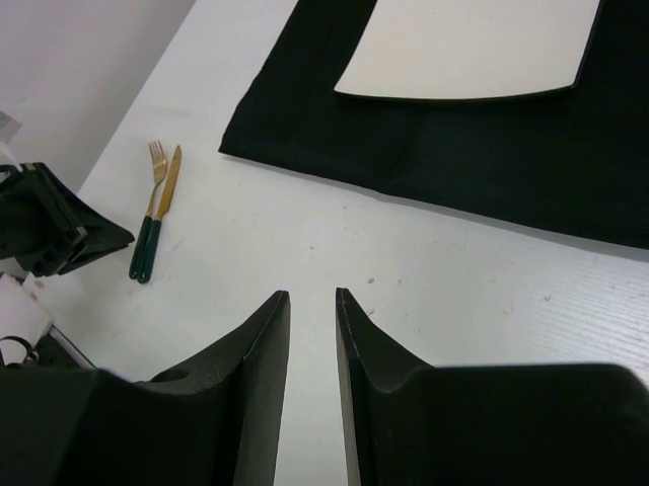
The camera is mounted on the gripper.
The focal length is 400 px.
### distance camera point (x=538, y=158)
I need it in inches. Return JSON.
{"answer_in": 11.8}

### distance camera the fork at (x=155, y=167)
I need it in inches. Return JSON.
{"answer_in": 21.2}

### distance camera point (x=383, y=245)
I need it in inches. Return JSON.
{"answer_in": 13.4}

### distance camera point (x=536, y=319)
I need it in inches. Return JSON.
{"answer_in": 10.6}

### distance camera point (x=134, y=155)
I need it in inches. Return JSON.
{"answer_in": 23.0}

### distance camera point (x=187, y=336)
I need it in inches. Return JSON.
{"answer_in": 16.0}

